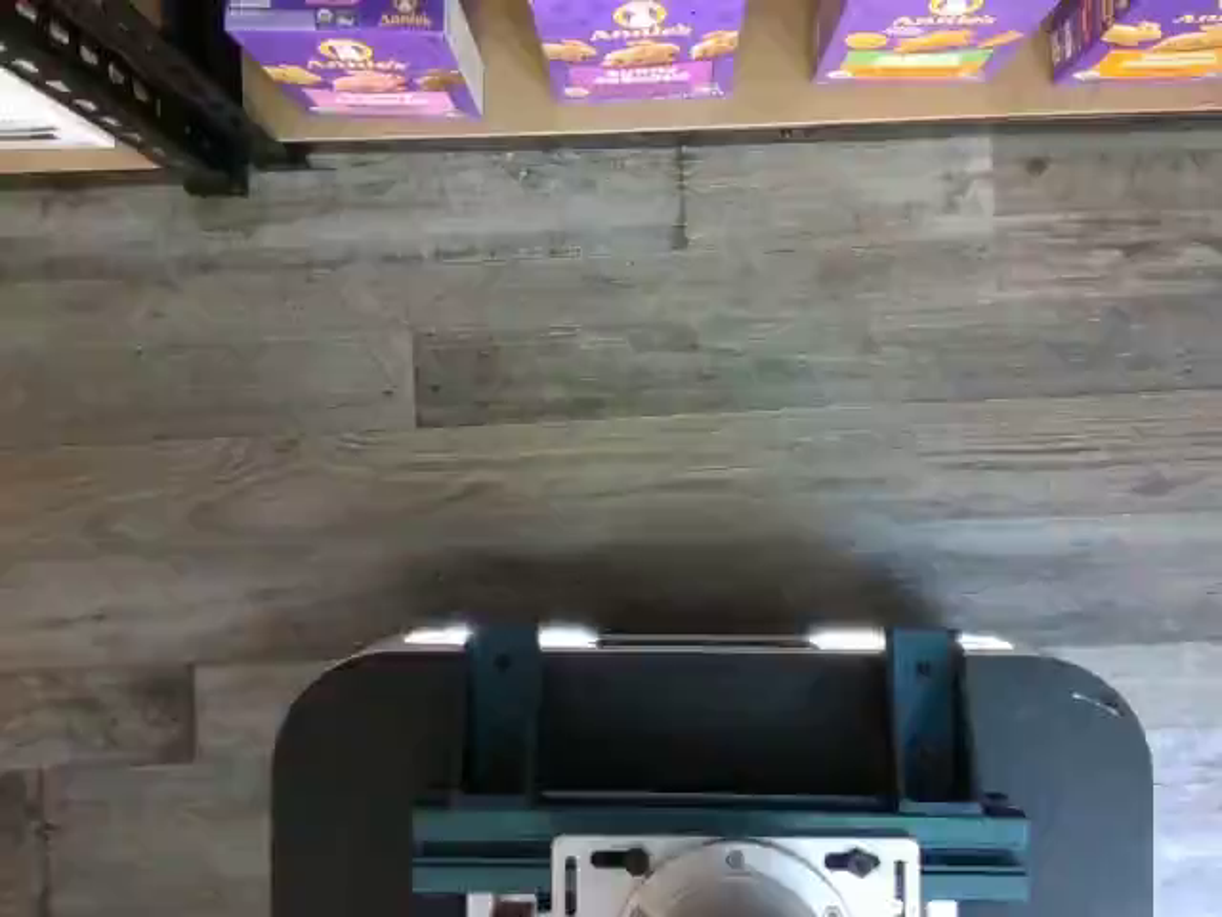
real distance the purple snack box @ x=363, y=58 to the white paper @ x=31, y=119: 0.279 m
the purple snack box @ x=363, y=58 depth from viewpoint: 0.770 m
